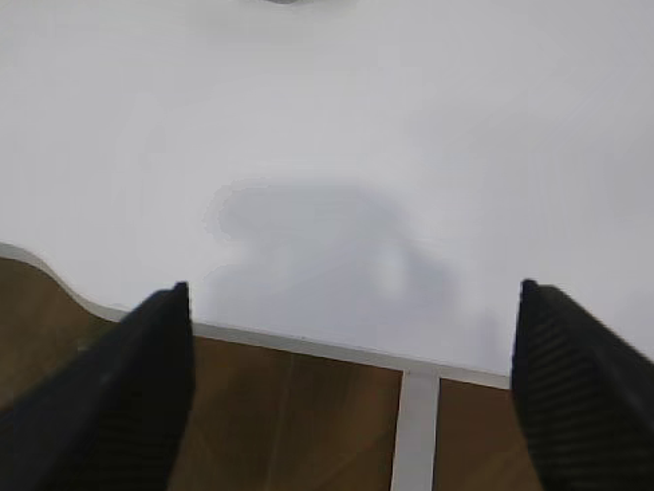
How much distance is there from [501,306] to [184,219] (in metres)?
0.177

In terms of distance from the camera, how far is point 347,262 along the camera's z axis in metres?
0.356

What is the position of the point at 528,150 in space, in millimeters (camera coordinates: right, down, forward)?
(127, -59, 404)

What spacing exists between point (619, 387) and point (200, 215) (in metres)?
0.302

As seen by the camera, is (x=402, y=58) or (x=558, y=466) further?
(x=402, y=58)

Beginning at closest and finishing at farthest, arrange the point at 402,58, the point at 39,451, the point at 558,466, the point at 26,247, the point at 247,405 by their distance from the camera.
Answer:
the point at 39,451
the point at 558,466
the point at 26,247
the point at 402,58
the point at 247,405

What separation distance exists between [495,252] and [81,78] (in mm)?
269

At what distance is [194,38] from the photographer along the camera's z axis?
0.430 metres

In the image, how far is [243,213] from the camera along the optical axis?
36.7 centimetres

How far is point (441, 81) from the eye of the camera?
429 millimetres

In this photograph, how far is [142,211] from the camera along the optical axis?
0.363 meters

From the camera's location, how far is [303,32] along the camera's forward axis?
441 mm

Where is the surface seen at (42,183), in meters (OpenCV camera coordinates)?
(-0.154, -0.034, 0.366)

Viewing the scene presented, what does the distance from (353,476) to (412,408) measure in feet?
0.521

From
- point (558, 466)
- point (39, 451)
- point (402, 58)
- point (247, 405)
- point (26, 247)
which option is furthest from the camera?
point (247, 405)

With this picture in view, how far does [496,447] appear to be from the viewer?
121.4 centimetres

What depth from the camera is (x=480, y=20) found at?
462mm

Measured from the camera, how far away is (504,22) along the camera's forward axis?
463 millimetres

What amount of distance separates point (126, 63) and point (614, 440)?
1.291ft

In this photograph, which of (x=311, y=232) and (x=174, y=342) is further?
(x=311, y=232)

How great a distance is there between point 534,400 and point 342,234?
255 millimetres

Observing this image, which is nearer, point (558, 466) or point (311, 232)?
point (558, 466)

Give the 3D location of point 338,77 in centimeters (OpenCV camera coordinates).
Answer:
(0.7, -11.0, 42.4)
